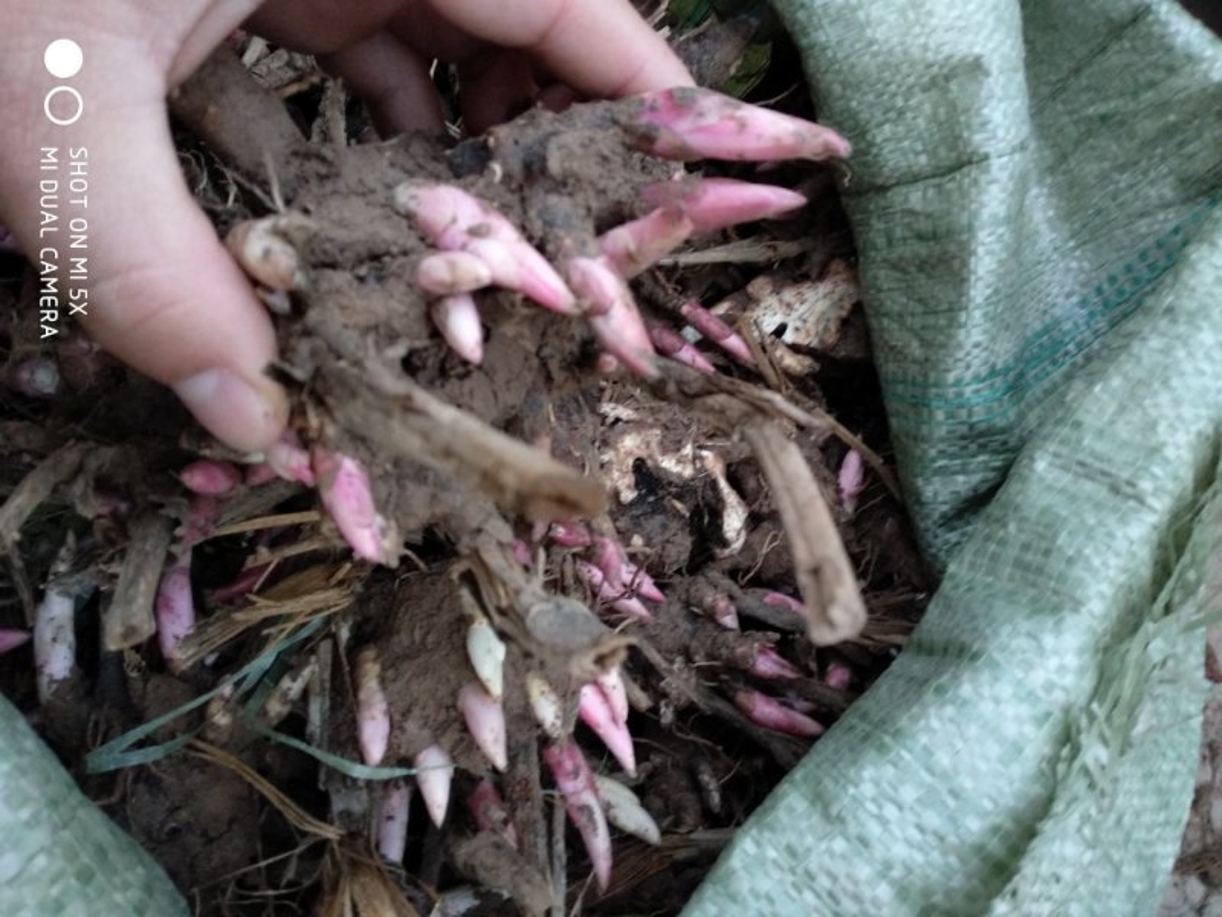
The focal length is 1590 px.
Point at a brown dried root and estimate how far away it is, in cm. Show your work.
Pixel: (810, 538)
Endpoints: (767, 422), (848, 639)
Span in pixels = sqrt((848 - 767)^2 + (639 - 422)^2) = 232 px
True span ≈ 4.4 cm
Depth = focal length * true span / span in pixels = 1590 * 4.4 / 232 = 30.2 cm
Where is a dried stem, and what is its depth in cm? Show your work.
Pixel: (460, 445)
Endpoints: (329, 375), (601, 509)
Span in pixels = sqrt((601 - 329)^2 + (509 - 375)^2) = 303 px
True span ≈ 5.4 cm
Depth = focal length * true span / span in pixels = 1590 * 5.4 / 303 = 28.3 cm
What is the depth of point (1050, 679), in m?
0.39
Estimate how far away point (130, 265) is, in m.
0.31
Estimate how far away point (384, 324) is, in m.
0.33
